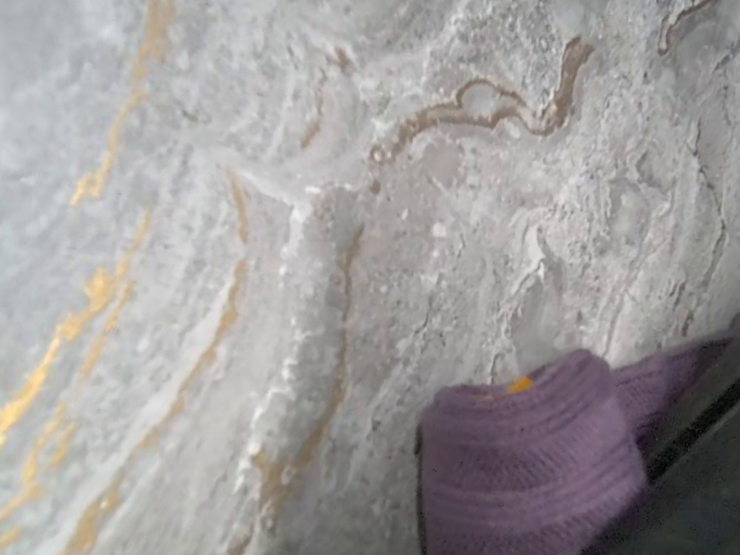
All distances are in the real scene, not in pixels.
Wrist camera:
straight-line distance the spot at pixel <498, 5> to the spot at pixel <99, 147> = 9.4 centimetres
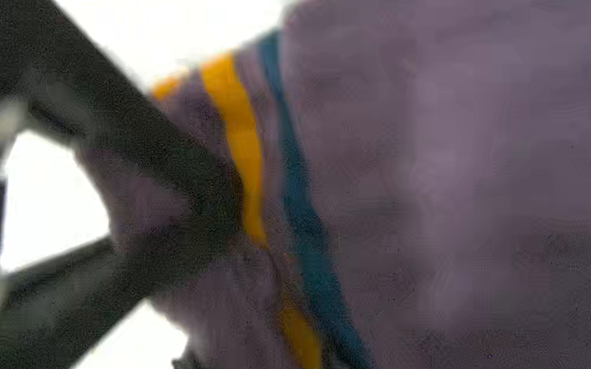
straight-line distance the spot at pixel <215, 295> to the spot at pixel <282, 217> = 2.5 centimetres
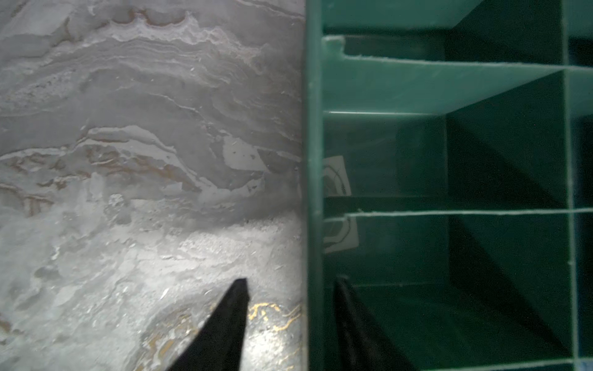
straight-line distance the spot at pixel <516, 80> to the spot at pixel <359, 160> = 9.1 centimetres
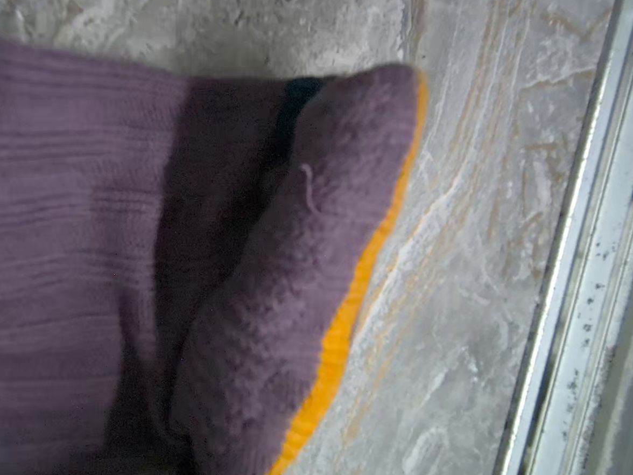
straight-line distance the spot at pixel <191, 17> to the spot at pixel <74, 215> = 5.2 centimetres
